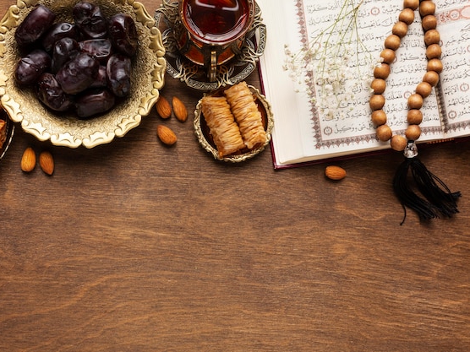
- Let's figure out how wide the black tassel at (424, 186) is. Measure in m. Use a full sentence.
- The black tassel at (424, 186) measures 0.058m across.
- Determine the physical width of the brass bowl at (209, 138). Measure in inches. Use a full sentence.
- Edge to edge, the brass bowl at (209, 138) spans 3.0in.
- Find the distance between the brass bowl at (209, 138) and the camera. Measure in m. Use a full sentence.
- The camera is separated from the brass bowl at (209, 138) by 0.819m.
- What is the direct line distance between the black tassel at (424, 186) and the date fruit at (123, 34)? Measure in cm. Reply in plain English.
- Straight-line distance, the black tassel at (424, 186) to the date fruit at (123, 34): 32.9cm.
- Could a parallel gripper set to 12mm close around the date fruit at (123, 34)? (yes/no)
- No
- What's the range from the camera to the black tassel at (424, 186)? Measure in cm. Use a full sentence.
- From the lens, the black tassel at (424, 186) is about 82.5cm away.
